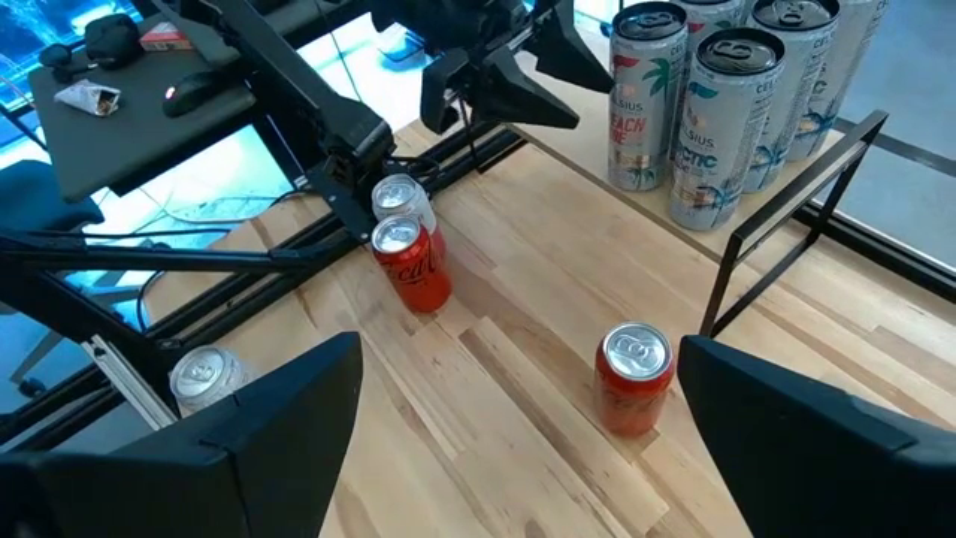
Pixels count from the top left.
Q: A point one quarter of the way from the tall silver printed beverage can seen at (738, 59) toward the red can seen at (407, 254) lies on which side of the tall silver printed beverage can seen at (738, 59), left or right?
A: left
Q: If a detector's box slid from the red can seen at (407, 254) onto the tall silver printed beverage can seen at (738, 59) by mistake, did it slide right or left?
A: right
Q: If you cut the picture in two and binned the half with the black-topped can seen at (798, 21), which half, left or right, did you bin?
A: right
